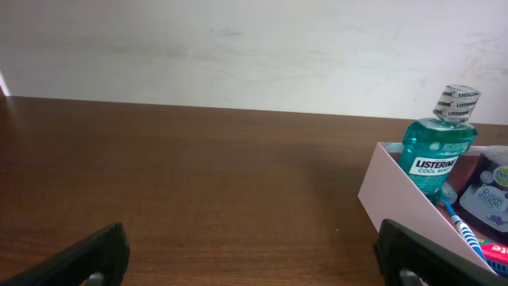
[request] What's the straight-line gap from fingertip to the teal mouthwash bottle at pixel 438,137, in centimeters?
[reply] 27.4
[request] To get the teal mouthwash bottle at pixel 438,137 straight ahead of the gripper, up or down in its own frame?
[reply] down
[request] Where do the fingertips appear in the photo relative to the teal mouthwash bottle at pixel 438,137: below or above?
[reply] below
